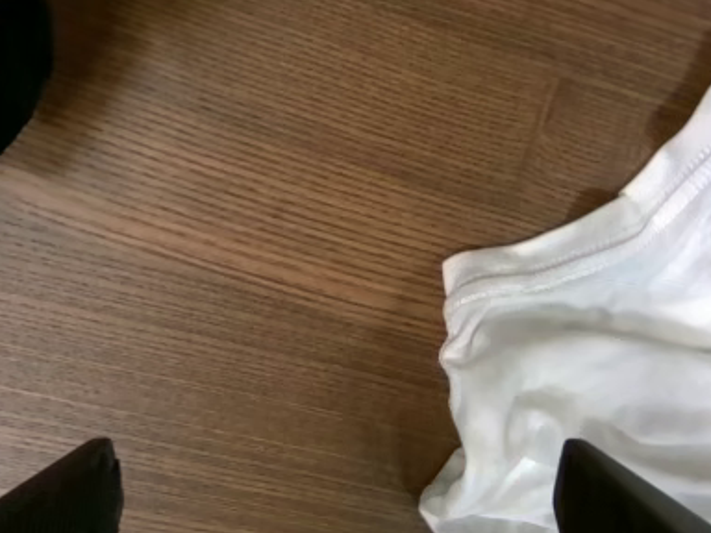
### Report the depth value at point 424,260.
Approximately 20.8 cm.

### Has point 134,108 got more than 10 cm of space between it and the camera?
yes

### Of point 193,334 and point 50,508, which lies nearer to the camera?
Should be point 50,508.

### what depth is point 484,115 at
Roughly 20.4 cm from the viewpoint.

